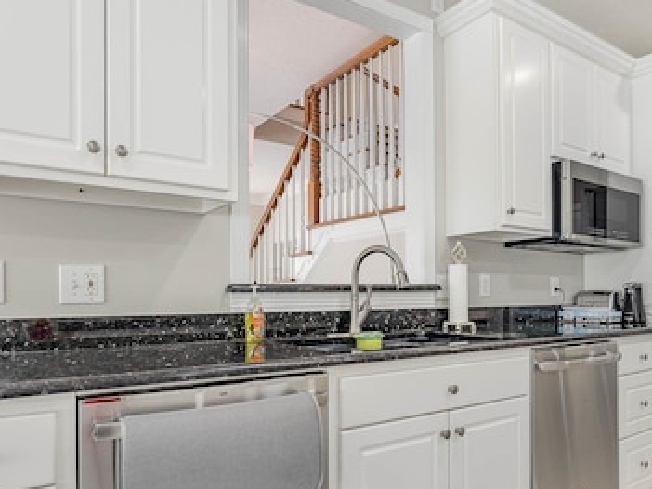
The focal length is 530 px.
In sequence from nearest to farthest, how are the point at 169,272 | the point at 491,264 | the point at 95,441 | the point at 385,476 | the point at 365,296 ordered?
1. the point at 95,441
2. the point at 385,476
3. the point at 169,272
4. the point at 365,296
5. the point at 491,264

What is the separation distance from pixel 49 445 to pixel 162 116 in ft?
3.01

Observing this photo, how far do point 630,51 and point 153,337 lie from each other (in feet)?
11.8

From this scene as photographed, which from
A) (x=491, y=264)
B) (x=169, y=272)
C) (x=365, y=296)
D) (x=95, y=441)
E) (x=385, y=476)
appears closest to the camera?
(x=95, y=441)

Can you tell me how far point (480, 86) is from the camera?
250 cm

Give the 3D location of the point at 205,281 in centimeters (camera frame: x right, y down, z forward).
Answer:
(-43, 14, 195)

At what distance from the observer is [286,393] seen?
4.48 ft

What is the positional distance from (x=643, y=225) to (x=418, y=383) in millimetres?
2209

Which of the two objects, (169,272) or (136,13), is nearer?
(136,13)

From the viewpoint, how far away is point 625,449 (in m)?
2.32

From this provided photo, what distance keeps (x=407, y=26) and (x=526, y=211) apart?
3.45 feet

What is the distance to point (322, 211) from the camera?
4.00 meters

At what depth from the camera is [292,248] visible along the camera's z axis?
14.4 feet

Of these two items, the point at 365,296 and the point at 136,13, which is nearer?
the point at 136,13

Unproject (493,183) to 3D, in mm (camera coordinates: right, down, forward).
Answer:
(781, -278, 2433)

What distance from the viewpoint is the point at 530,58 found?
2.56 m

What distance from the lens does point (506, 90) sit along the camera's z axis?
245cm

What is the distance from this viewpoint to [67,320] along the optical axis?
1.71 m

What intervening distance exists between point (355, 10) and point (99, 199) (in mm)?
1426

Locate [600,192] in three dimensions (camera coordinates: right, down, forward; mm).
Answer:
(1477, -274, 2758)

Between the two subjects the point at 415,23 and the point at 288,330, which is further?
the point at 415,23

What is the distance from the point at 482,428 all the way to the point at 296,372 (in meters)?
0.78

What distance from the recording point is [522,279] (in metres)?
2.95
